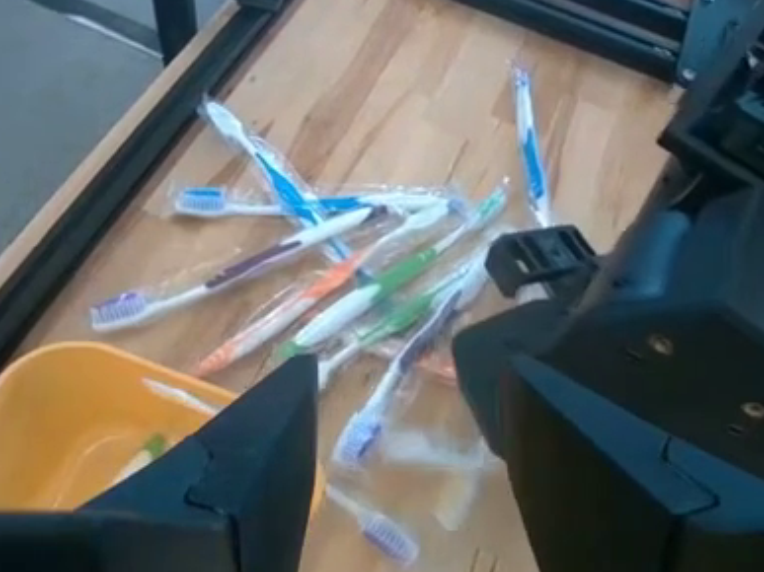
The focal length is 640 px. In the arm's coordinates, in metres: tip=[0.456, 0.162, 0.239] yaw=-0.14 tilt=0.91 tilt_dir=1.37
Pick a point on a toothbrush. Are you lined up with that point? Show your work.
Toothbrush: at (389, 537)
Spot straight below the gripper: (347, 560)
Gap right in the picture ≈ 0.021 m
Gap up in the picture ≈ 0.011 m
Picture right, in the arm's axes = (cos(yaw), sin(yaw)) = (cos(-0.14), sin(-0.14)) = (0.990, -0.140)
Picture up, in the arm's axes = (-sin(yaw), cos(yaw)) = (0.140, 0.990)
Move = gap right × picture right + gap up × picture up = 0.021 × (0.990, -0.140) + 0.011 × (0.140, 0.990) = (0.022, 0.008) m
Target = tip + move = (0.456, 0.162) + (0.022, 0.008) = (0.478, 0.170) m
Length of the move = √(0.022² + 0.008²) = 0.023 m
Lined up (within 0.02 m)? 0.023 ≥ 0.02, so no
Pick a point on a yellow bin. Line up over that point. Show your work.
Yellow bin: at (70, 413)
Spot straight below the gripper: (347, 560)
Gap right in the picture ≈ -0.136 m
Gap up in the picture ≈ 0.058 m
Picture right, in the arm's axes = (cos(yaw), sin(yaw)) = (cos(-0.14), sin(-0.14)) = (0.990, -0.140)
Picture up, in the arm's axes = (-sin(yaw), cos(yaw)) = (0.140, 0.990)
Move = gap right × picture right + gap up × picture up = -0.136 × (0.990, -0.140) + 0.058 × (0.140, 0.990) = (-0.127, 0.076) m
Target = tip + move = (0.456, 0.162) + (-0.127, 0.076) = (0.329, 0.238) m
Length of the move = √((-0.127)² + 0.076²) = 0.148 m
Lined up already (within 0.02 m)? 0.148 ≥ 0.02, so no
